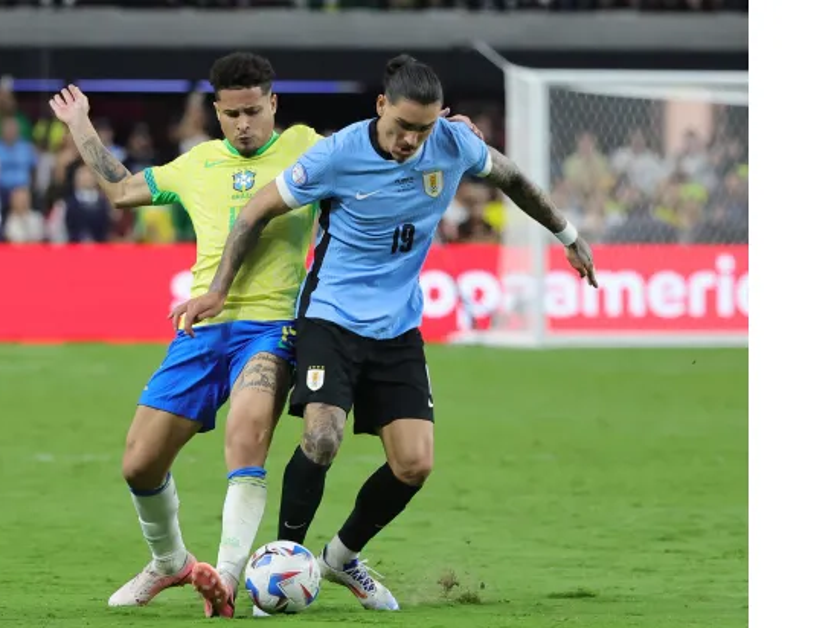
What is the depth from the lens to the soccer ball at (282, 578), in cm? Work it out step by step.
Edge pixels: (244, 577), (321, 577)
True size across the view ≈ 27.8 cm
Apparent size = 321 - 244 = 77 px
Focal length ≈ 3950 px
Depth = focal length · true size / apparent size = 3950 · 27.8 / 77 = 1426.1 cm
